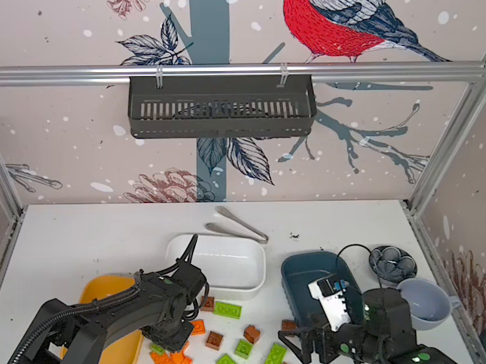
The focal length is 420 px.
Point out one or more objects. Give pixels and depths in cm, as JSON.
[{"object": "metal tongs", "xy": [233, 224], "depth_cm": 121.4}]
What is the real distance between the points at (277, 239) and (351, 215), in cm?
25.2
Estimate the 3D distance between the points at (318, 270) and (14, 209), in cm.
89.9
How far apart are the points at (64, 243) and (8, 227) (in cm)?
23.4
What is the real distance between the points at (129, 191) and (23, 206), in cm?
33.2
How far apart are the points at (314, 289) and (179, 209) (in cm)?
62.3
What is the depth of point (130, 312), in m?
0.601
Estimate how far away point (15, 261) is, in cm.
113.3
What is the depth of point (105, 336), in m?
0.516
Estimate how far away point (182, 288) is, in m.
0.715
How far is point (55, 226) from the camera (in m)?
1.223
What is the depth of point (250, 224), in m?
1.212
